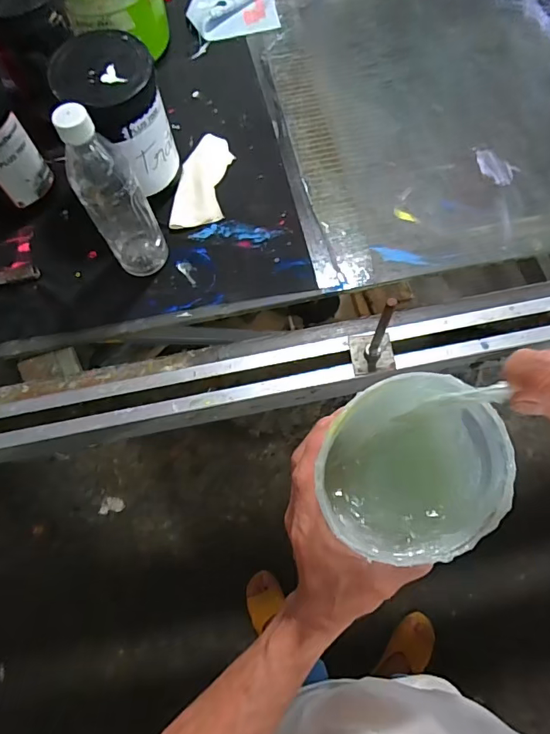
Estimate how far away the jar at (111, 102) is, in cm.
53.4
